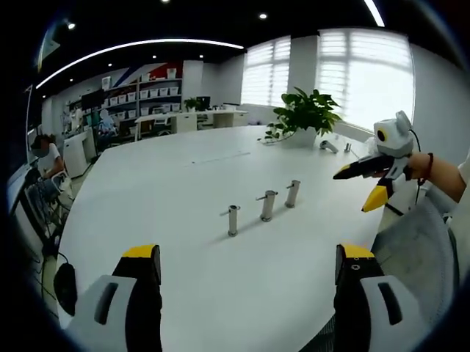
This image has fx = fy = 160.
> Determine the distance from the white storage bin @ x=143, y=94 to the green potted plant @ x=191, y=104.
2183 mm.
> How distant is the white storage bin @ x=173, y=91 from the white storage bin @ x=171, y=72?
655 mm.
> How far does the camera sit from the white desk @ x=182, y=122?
2689 mm.
